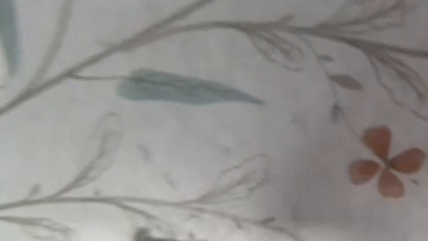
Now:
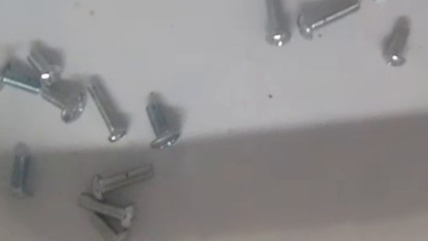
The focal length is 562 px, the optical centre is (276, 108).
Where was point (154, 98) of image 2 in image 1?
out of view
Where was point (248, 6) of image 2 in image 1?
out of view
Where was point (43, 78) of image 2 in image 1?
out of view
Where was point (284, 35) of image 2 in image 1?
out of view
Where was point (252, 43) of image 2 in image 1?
out of view
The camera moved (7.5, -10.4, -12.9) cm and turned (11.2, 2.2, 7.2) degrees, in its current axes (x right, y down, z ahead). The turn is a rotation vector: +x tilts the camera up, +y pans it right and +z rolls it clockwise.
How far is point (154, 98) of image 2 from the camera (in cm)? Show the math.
In image 1: out of view, so can't triangulate
Depth by eye ≈ 21.9 cm
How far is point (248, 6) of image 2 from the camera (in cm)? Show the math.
In image 1: out of view, so can't triangulate
Depth by eye ≈ 21.3 cm
